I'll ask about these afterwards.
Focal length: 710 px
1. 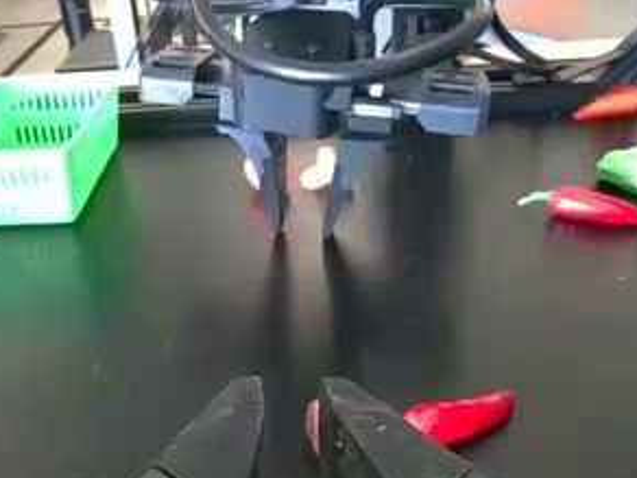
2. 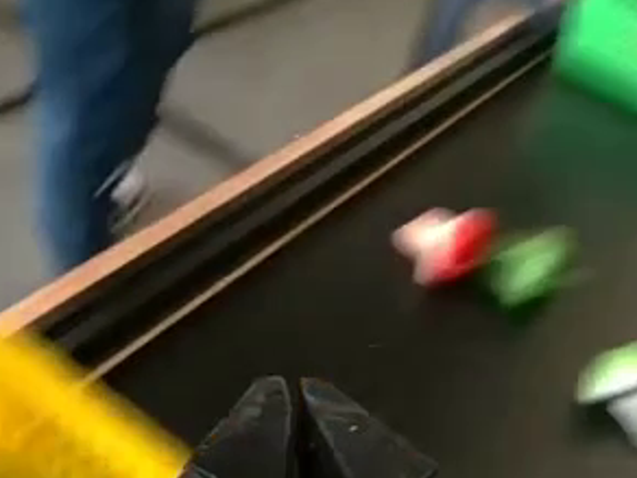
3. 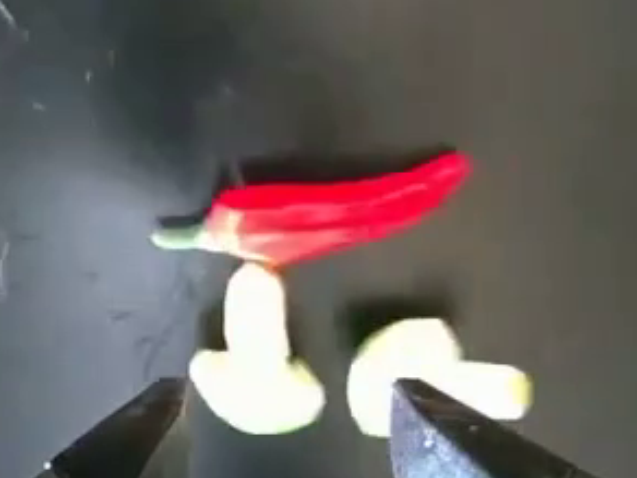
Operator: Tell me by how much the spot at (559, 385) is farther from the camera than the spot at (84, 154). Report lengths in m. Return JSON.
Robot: {"estimate_m": 0.036}
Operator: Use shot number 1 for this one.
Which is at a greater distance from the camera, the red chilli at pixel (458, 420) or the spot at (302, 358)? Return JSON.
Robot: {"estimate": "spot at (302, 358)"}
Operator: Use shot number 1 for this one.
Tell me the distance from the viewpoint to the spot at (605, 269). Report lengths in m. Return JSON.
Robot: {"estimate_m": 0.385}
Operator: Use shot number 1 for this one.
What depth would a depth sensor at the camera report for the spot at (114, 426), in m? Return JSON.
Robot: {"estimate_m": 0.288}
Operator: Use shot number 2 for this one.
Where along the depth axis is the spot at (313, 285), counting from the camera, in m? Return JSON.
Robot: {"estimate_m": 0.300}
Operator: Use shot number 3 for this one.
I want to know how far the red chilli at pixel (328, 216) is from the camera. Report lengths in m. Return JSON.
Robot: {"estimate_m": 0.135}
